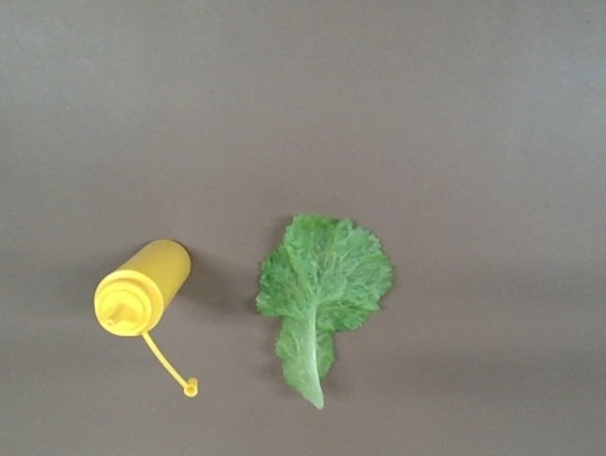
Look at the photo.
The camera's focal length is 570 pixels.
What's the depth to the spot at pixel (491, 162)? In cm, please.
51.1
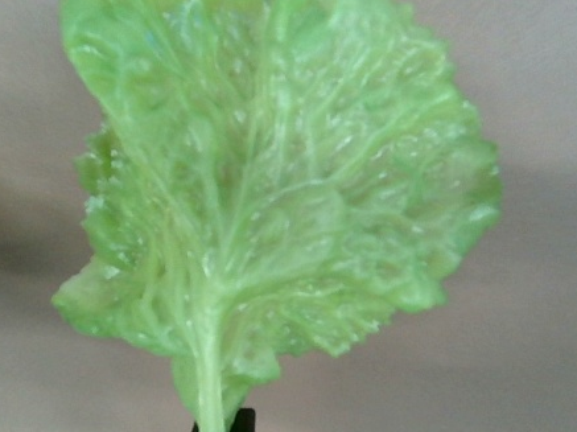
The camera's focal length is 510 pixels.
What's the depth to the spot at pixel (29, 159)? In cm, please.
18.2
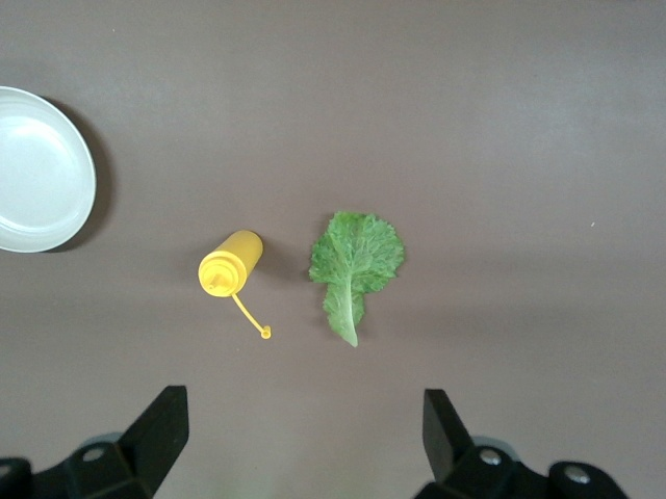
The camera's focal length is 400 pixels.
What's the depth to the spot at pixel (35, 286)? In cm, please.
54.3
